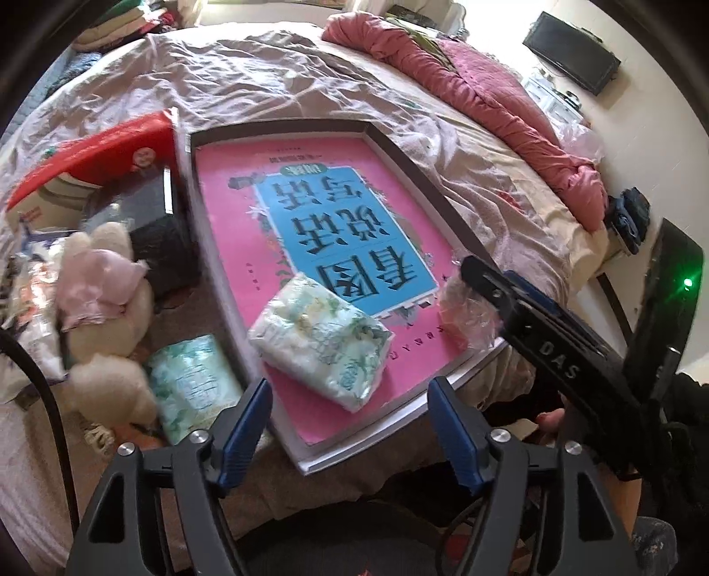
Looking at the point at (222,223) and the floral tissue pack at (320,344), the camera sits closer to the floral tissue pack at (320,344).
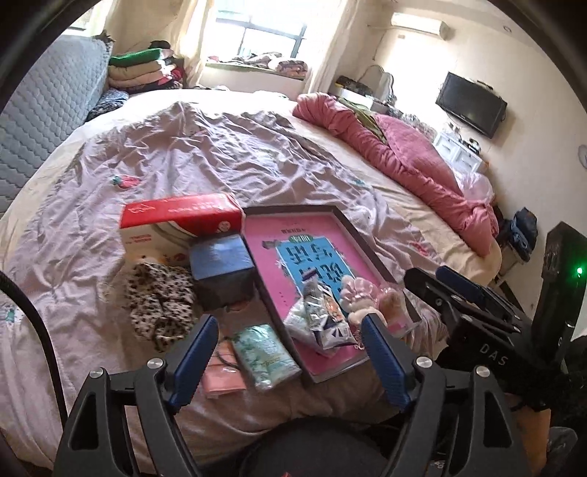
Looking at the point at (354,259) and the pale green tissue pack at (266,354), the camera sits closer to the pale green tissue pack at (266,354).
